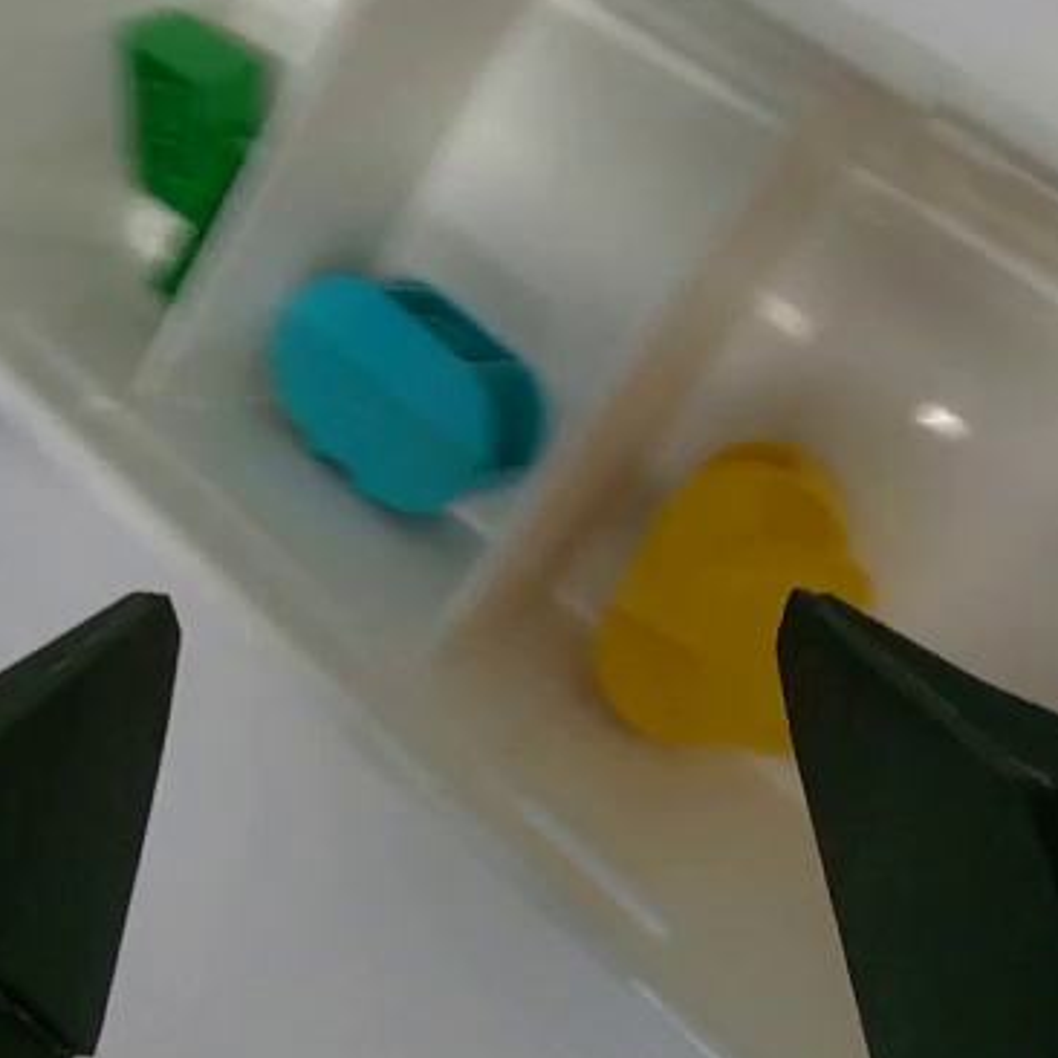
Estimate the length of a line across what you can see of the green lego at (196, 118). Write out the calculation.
Real size ≈ 6.1 cm
Edges: (196, 15), (196, 255)
Size in pixels = 255 - 15 = 240 px
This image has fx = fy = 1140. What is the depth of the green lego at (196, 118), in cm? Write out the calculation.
Distance from the camera = focal length · real size / size in pixels = 1140 · 6.1 / 240 = 29.0 cm
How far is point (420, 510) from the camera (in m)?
0.26
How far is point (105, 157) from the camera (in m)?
0.30
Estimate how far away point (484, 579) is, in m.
0.22
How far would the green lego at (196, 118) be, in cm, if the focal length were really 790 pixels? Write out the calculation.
Distance from the camera = focal length · real size / size in pixels = 790 · 6.1 / 240 = 20.1 cm
